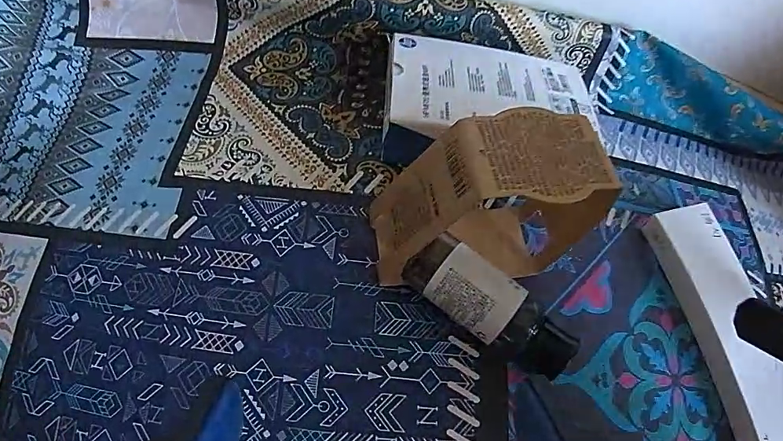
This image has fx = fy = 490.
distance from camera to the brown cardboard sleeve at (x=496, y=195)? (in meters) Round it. 0.17 meters
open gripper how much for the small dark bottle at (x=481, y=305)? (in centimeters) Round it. 3 centimeters
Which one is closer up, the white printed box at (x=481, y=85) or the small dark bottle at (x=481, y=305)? the small dark bottle
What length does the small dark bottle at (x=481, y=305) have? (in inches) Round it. 3 inches
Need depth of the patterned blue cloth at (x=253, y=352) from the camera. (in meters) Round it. 0.20 meters
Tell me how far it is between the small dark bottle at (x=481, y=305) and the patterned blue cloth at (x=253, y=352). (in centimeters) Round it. 10 centimeters
